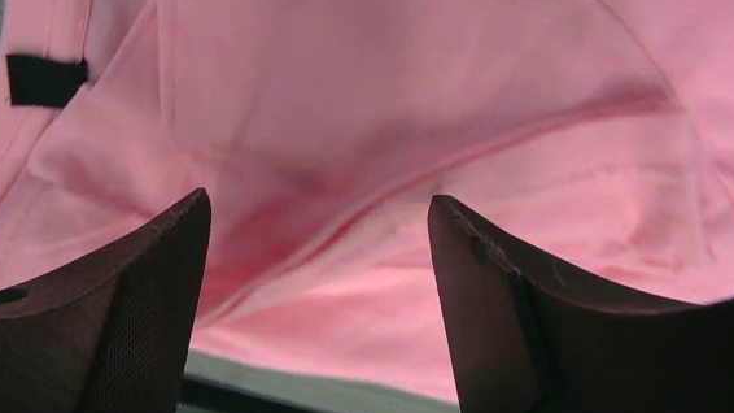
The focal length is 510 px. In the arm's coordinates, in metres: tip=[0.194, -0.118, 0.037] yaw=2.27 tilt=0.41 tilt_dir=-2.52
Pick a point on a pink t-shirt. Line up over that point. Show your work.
Pink t-shirt: pixel (335, 26)
Spot straight below the gripper: (321, 170)
Offset right in the image ≈ 0.004 m
Offset up in the image ≈ 0.048 m
Image right, in the arm's axes = (cos(yaw), sin(yaw)) = (cos(2.27), sin(2.27)) = (-0.644, 0.765)
Image up, in the arm's axes = (-sin(yaw), cos(yaw)) = (-0.765, -0.644)
Move = offset right × image right + offset up × image up = 0.004 × (-0.644, 0.765) + 0.048 × (-0.765, -0.644) = (-0.039, -0.028) m
New position = tip + move = (0.194, -0.118) + (-0.039, -0.028) = (0.155, -0.146) m
Length of the move = √((-0.039)² + (-0.028)²) = 0.048 m
Lined up before moving (within 0.02 m)? 0.048 ≥ 0.02, so no
